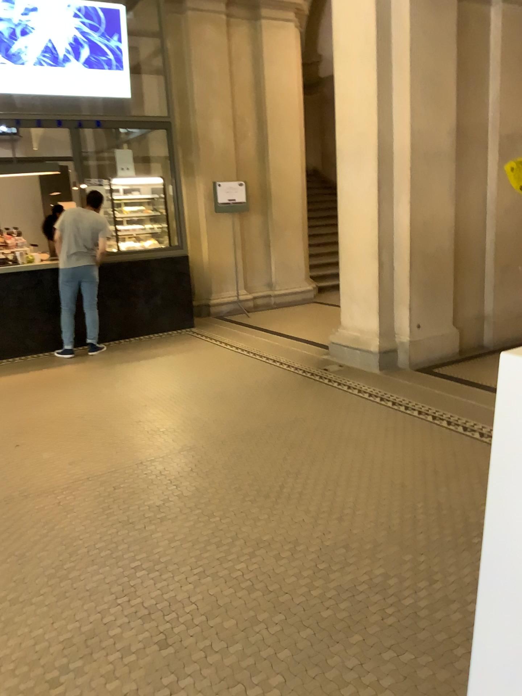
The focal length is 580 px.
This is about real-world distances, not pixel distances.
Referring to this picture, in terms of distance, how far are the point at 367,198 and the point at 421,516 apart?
9.87 ft

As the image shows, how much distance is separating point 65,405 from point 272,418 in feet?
5.62

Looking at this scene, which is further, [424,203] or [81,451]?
[424,203]

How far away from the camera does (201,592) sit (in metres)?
2.23

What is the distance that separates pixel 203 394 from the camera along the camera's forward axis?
182 inches

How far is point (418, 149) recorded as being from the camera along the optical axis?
466cm

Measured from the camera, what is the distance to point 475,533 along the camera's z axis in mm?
2520

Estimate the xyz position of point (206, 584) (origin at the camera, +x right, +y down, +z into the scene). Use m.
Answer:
(-0.22, 0.93, 2.28)

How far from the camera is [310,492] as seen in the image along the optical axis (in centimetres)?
296

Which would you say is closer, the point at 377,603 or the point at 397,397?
the point at 377,603

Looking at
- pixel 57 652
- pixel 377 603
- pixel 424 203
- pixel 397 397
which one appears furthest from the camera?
pixel 424 203

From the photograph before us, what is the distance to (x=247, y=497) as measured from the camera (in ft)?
9.65

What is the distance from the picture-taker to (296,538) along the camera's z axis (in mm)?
2551

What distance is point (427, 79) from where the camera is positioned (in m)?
4.53

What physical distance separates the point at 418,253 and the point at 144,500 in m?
3.07

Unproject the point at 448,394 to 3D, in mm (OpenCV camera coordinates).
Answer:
(1357, 351, 4238)

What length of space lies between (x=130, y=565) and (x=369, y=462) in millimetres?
1438

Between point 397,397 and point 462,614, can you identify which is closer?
point 462,614

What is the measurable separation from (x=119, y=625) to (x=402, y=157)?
3995mm

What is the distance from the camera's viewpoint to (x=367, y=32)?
4.57 m

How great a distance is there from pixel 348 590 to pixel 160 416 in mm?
2313

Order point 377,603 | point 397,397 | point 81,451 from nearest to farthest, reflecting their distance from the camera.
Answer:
point 377,603
point 81,451
point 397,397

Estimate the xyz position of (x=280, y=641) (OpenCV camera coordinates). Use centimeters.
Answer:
(6, 99, 195)
